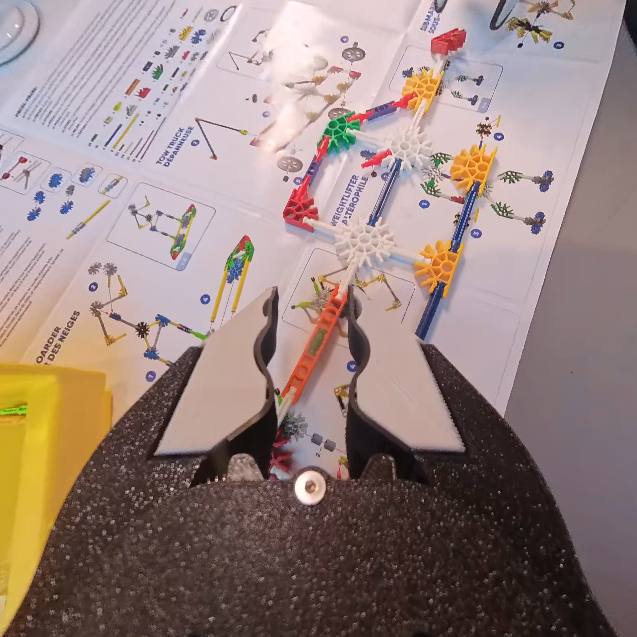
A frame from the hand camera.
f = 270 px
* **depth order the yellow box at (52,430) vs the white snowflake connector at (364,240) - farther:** the white snowflake connector
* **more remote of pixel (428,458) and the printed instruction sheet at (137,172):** the printed instruction sheet at (137,172)
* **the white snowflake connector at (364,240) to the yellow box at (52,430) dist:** 0.19 m
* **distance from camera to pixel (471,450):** 0.06 m
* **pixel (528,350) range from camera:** 0.15 m
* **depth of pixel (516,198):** 0.18 m
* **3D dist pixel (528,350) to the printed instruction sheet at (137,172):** 0.29 m
